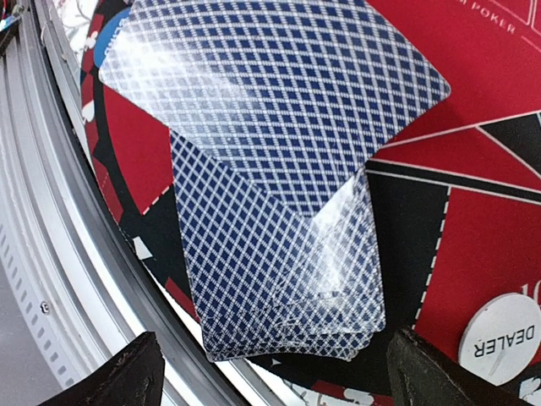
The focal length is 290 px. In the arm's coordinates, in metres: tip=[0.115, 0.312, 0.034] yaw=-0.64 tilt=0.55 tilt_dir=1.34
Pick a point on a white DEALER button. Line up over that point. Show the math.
White DEALER button: pixel (502, 334)
Where the gripper would land: (277, 345)
Offset right in the image ≈ 0.099 m
Offset up in the image ≈ -0.010 m (measured in the arm's xy plane; from this camera angle, the point appears above the landing spot)
Image right, in the arm's axes = (cos(yaw), sin(yaw)) = (cos(-0.64), sin(-0.64)) = (0.802, -0.597)
Image up, in the arm's axes = (-sin(yaw), cos(yaw)) = (0.597, 0.802)
Move = offset right × image right + offset up × image up = 0.099 × (0.802, -0.597) + (-0.010) × (0.597, 0.802) = (0.073, -0.067) m
New position = tip + move = (0.115, 0.312) + (0.073, -0.067) = (0.188, 0.245) m
Length of the move = √(0.073² + (-0.067)²) = 0.099 m
Lined up already (within 0.02 m)? 0.099 ≥ 0.02, so no
